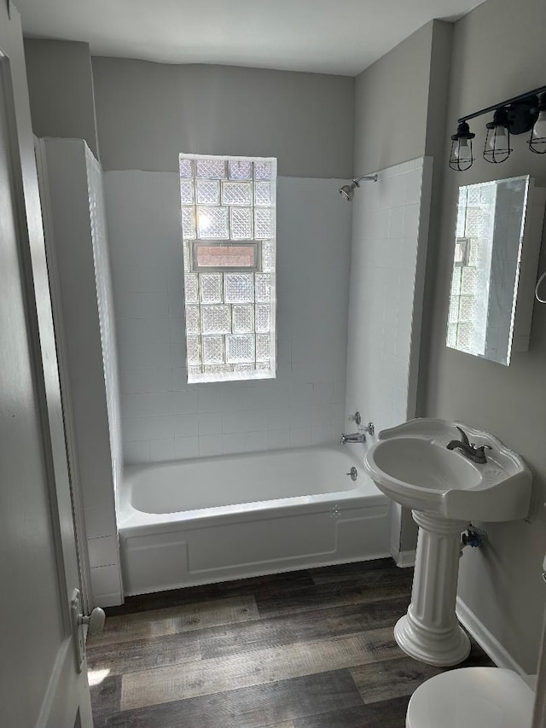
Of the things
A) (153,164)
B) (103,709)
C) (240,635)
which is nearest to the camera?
(103,709)

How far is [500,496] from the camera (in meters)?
1.99

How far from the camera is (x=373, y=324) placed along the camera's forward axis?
10.4ft

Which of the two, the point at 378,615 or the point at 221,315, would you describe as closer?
the point at 378,615

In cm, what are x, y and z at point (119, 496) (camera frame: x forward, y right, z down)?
(293, -88, 76)

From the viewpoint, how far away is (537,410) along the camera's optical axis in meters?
2.01

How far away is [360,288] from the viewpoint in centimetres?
333

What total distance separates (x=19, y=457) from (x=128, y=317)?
96.6 inches

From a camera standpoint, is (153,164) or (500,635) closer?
(500,635)

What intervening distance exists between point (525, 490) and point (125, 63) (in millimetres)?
2972

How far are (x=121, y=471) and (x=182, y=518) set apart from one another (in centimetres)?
66

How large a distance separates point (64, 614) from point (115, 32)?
2.61 meters

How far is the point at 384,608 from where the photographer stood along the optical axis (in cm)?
266

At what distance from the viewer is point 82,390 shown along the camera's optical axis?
249 cm

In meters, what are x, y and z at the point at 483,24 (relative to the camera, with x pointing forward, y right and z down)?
(2.19, 0.90, -1.46)

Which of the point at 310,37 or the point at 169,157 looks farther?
the point at 169,157

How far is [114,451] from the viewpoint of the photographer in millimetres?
2834

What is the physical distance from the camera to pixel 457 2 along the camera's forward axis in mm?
2174

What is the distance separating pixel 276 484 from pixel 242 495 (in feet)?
0.83

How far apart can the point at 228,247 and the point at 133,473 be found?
1590 millimetres

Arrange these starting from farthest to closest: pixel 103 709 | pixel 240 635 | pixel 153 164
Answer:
pixel 153 164 > pixel 240 635 > pixel 103 709

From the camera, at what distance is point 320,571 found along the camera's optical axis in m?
2.96

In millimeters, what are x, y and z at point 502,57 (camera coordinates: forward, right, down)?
(2088, 940, -1257)
